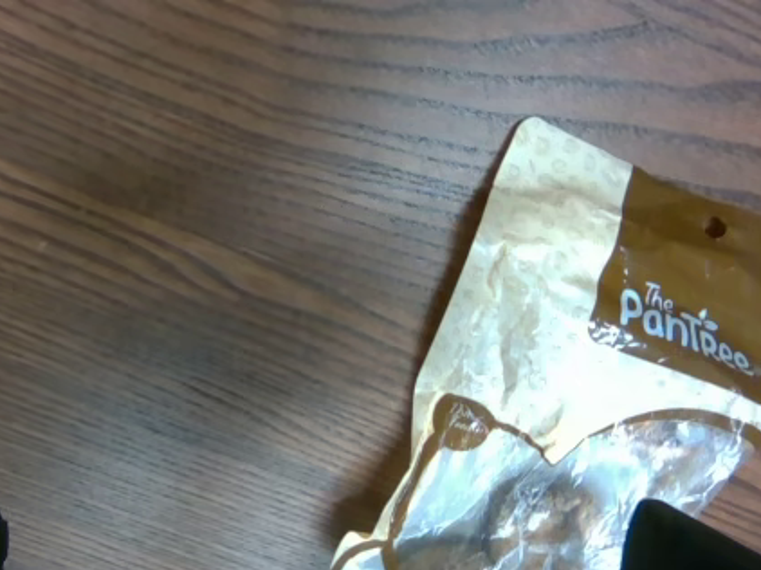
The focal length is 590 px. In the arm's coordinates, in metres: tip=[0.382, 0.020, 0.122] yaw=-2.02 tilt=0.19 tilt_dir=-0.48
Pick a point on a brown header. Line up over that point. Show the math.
Brown header: at (695, 285)
Spot straight below the gripper: (299, 328)
Offset right in the image ≈ 0.133 m
Offset up in the image ≈ 0.021 m
Image right, in the arm's axes = (cos(yaw), sin(yaw)) = (cos(-2.02), sin(-2.02)) = (-0.434, -0.901)
Image up, in the arm's axes = (-sin(yaw), cos(yaw)) = (0.901, -0.434)
Move = offset right × image right + offset up × image up = 0.133 × (-0.434, -0.901) + 0.021 × (0.901, -0.434) = (-0.039, -0.129) m
Target = tip + move = (0.382, 0.020) + (-0.039, -0.129) = (0.343, -0.109) m
Distance to move = √((-0.039)² + (-0.129)²) = 0.135 m
Lined up before the move (within 0.02 m)? 0.135 ≥ 0.02, so no
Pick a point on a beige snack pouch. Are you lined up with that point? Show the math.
Beige snack pouch: at (655, 327)
Spot straight below the gripper: (299, 328)
Offset right in the image ≈ 0.118 m
Offset up in the image ≈ 0.008 m
Image right, in the arm's axes = (cos(yaw), sin(yaw)) = (cos(-2.02), sin(-2.02)) = (-0.434, -0.901)
Image up, in the arm's axes = (-sin(yaw), cos(yaw)) = (0.901, -0.434)
Move = offset right × image right + offset up × image up = 0.118 × (-0.434, -0.901) + 0.008 × (0.901, -0.434) = (-0.044, -0.110) m
Target = tip + move = (0.382, 0.020) + (-0.044, -0.110) = (0.338, -0.090) m
Distance to move = √((-0.044)² + (-0.110)²) = 0.118 m
Lined up (within 0.02 m)? 0.118 ≥ 0.02, so no
